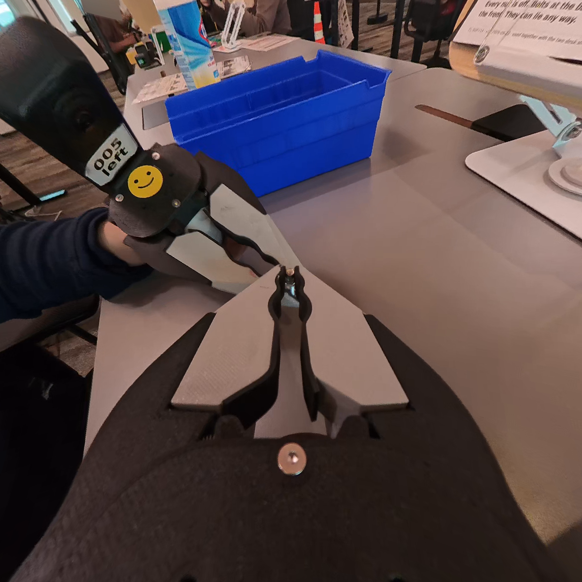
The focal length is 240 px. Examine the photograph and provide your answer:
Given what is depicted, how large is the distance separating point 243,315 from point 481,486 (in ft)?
0.26

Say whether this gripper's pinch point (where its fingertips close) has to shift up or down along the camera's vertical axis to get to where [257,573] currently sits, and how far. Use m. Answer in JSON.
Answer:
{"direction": "down", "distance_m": 0.057}

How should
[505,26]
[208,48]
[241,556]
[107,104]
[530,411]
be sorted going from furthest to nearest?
[208,48]
[505,26]
[530,411]
[107,104]
[241,556]

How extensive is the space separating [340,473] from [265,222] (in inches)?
6.00

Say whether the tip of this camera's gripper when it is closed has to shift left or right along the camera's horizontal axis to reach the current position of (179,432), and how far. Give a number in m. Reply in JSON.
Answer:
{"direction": "left", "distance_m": 0.026}

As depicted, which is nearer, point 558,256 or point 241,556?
point 241,556

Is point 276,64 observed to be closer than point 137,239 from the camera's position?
No

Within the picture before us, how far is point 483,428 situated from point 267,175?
13.83 inches

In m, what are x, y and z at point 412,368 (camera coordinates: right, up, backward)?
(0.037, -0.024, -0.074)

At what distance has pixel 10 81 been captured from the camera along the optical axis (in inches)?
3.81

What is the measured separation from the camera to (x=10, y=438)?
25.8 centimetres

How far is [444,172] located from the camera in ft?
1.08

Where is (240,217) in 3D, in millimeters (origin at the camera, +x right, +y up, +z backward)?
(-36, 52, -173)

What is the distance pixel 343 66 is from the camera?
1.243 feet

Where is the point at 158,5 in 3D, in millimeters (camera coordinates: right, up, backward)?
(-265, 570, -488)

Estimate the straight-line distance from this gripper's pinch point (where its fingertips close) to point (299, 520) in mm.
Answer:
123

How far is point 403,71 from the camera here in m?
0.59

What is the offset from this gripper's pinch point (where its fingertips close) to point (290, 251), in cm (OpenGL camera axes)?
(0.0, 1.3, -1.9)

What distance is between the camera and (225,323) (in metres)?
0.09

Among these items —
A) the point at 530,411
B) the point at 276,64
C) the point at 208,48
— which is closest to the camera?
the point at 530,411

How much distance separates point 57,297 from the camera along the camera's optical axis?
28.3cm

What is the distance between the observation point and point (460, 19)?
0.847 feet

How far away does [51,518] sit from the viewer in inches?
9.31

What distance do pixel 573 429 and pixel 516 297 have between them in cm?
10.1

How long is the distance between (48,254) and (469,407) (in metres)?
0.41

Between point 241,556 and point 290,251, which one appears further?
point 290,251

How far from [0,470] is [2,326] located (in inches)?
10.41
